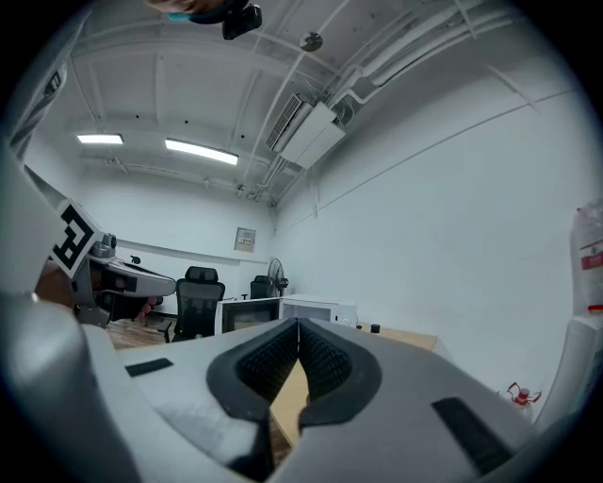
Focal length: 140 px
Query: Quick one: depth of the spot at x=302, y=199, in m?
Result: roughly 2.518 m
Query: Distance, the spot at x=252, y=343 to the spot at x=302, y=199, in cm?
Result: roughly 261.6 cm
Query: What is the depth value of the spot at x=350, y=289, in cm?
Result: roughly 134.7 cm
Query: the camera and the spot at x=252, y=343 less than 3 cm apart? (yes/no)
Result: no
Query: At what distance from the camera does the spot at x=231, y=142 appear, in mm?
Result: roughly 2016 mm
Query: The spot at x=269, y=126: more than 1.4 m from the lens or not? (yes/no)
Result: yes
